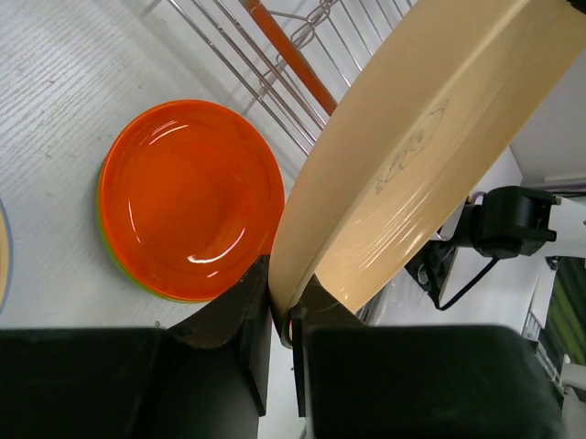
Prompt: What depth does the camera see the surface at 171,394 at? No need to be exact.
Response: 4 cm

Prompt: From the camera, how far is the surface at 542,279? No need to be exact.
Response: 89 cm

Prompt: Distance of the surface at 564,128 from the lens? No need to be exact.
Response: 66 cm

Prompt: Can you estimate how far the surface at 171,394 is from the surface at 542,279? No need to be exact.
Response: 106 cm

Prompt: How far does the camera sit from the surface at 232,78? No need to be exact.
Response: 32 cm

